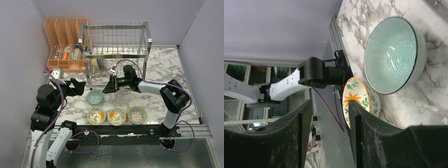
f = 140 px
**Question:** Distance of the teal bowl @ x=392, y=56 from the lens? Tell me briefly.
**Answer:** I'd estimate 25cm.

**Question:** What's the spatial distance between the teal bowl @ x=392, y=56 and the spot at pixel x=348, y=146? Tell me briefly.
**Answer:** I'd say 33cm.

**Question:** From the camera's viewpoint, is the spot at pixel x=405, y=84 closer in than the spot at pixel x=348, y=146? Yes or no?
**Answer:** yes

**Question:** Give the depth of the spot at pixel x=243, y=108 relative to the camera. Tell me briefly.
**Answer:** Its depth is about 181cm.

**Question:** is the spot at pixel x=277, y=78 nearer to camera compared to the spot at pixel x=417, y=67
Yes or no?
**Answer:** no

